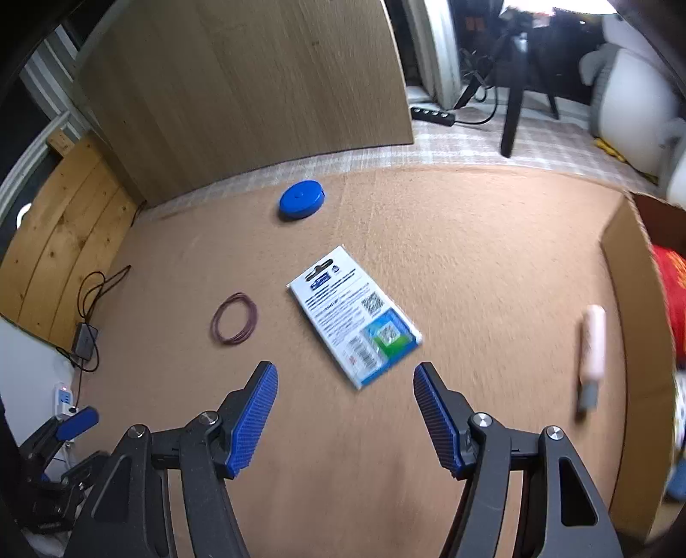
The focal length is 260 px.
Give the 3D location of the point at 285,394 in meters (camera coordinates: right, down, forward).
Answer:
(-0.046, 0.074, 0.192)

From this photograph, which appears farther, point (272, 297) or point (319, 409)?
point (272, 297)

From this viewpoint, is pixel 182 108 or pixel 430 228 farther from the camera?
pixel 182 108

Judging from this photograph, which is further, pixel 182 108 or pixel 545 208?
pixel 182 108

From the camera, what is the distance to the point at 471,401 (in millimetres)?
151

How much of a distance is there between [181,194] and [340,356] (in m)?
0.464

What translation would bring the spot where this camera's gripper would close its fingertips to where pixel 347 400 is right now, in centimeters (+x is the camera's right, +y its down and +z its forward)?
(0.1, 3.5, 4.8)

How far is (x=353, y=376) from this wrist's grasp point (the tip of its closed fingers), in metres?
0.053

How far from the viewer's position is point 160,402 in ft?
0.736

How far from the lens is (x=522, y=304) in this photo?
0.165 metres

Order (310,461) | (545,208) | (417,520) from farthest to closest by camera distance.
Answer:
(545,208)
(310,461)
(417,520)

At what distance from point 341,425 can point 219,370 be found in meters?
0.126

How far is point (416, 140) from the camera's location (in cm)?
28.3

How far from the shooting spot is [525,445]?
0.204 feet

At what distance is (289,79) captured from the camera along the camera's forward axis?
0.233m

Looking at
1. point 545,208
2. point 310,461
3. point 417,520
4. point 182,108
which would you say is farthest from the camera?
point 182,108

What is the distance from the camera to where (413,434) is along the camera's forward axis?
0.504 ft

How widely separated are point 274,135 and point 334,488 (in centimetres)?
39.7

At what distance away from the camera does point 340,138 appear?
0.295 meters

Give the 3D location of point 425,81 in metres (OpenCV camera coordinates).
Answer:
(0.124, -0.330, 0.290)

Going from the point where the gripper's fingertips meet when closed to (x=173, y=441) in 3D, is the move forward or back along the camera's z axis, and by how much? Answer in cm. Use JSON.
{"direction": "back", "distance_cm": 6.5}

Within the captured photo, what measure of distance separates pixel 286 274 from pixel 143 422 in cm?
25.2

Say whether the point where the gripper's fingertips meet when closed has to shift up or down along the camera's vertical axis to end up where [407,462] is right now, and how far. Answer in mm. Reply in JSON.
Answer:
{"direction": "down", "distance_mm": 71}

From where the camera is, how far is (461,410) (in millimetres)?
79

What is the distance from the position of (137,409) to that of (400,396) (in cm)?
30.9

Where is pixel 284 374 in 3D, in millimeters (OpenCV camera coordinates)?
(-47, 60, 199)

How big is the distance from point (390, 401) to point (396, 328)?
2.02 inches
